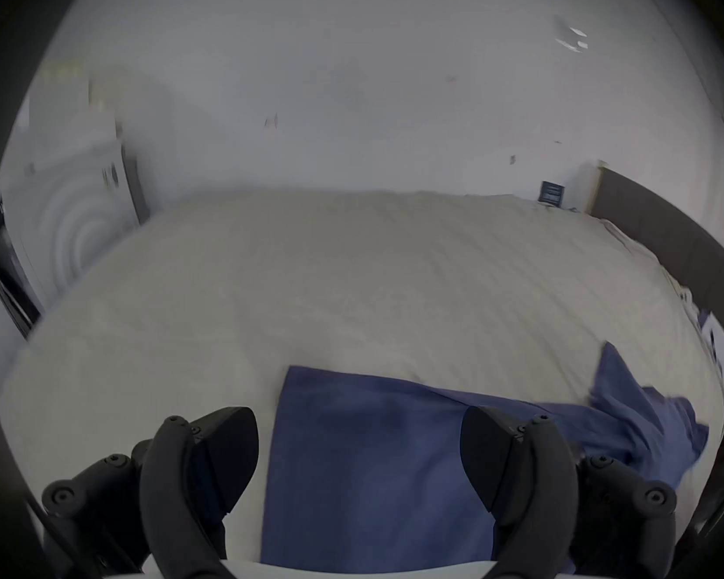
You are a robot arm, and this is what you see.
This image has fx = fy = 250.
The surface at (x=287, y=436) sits 17 centimetres from the camera.
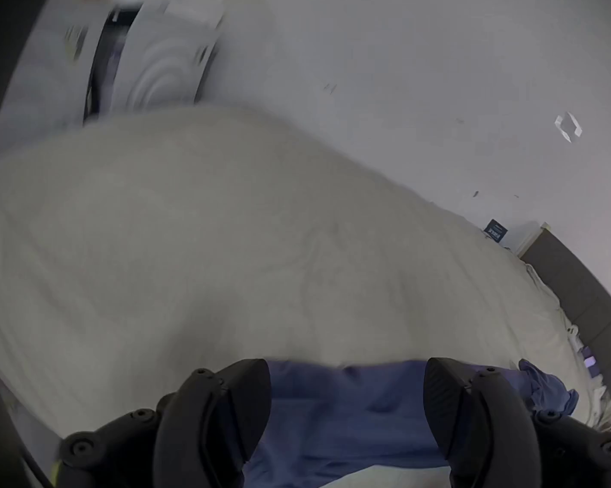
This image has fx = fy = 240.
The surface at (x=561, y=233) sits 112 centimetres from the camera.
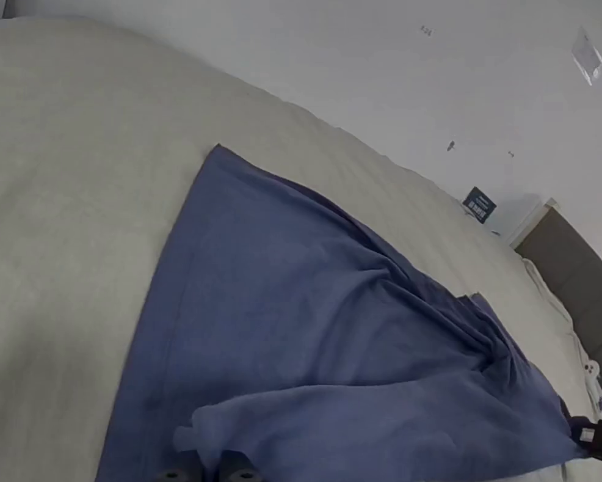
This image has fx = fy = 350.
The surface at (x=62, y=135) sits 25 centimetres from the camera.
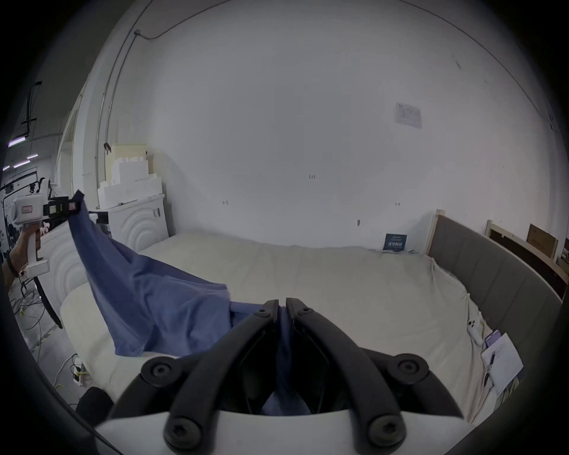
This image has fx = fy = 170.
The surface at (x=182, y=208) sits 134 centimetres from the camera.
